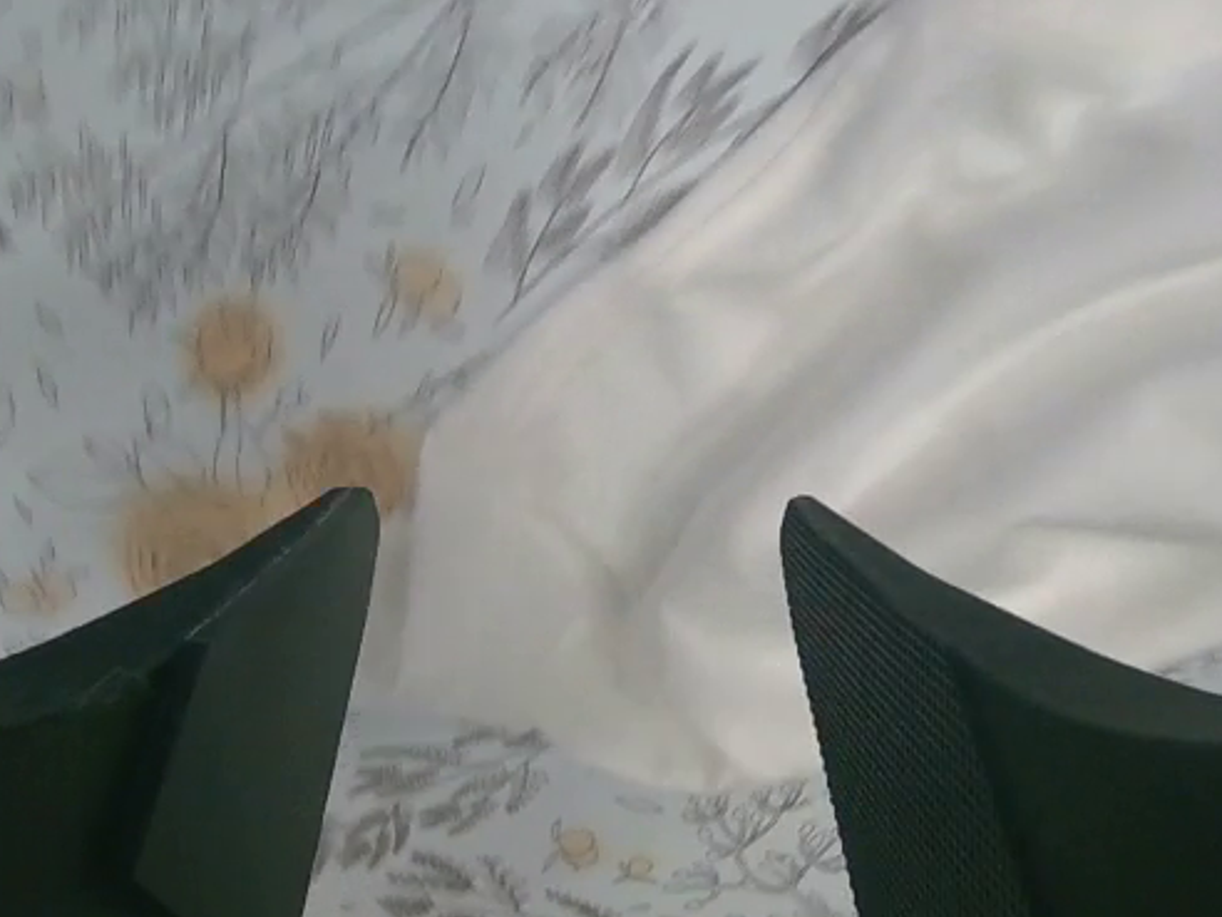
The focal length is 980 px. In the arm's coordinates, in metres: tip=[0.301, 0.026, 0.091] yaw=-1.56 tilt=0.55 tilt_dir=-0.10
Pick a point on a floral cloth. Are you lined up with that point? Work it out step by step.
Floral cloth: at (227, 108)
Spot straight below the gripper: (551, 366)
Gap right in the picture: about -0.066 m
Gap up in the picture: about 0.057 m
Picture right, in the arm's axes = (cos(yaw), sin(yaw)) = (cos(-1.56), sin(-1.56)) = (0.011, -1.000)
Picture up, in the arm's axes = (-sin(yaw), cos(yaw)) = (1.000, 0.011)
Move = gap right * picture right + gap up * picture up = -0.066 * (0.011, -1.000) + 0.057 * (1.000, 0.011) = (0.056, 0.067) m
Goal = tip + move = (0.301, 0.026) + (0.056, 0.067) = (0.357, 0.093) m
Distance to move = sqrt(0.056^2 + 0.067^2) = 0.087 m
Lined up (within 0.02 m)? 0.087 >= 0.02, so no
